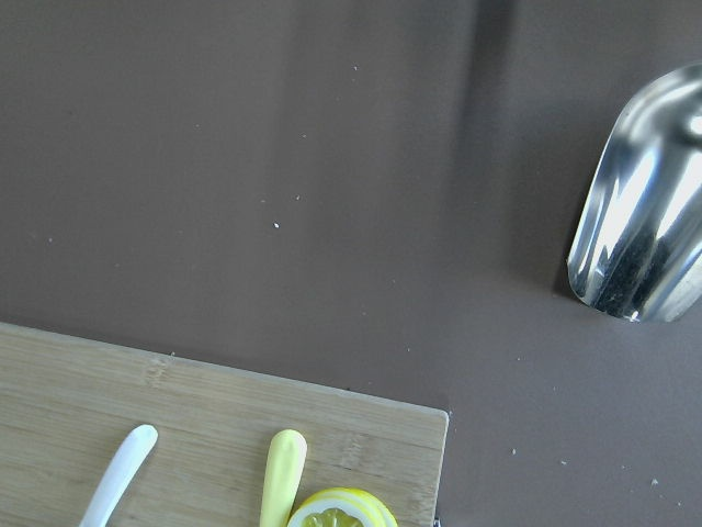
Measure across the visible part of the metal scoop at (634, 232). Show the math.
Real size ≈ 12.6 cm
Edges: (634, 96), (634, 321)
Size in the image = 321 - 96 = 225 px
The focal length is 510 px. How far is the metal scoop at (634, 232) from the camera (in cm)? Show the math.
Depth = focal length × real size / size in the image = 510 × 12.6 / 225 = 28.6 cm
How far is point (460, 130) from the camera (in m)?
0.330
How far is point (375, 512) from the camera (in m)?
0.291
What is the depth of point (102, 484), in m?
0.308
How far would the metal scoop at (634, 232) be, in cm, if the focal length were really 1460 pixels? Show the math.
Depth = focal length × real size / size in the image = 1460 × 12.6 / 225 = 81.8 cm
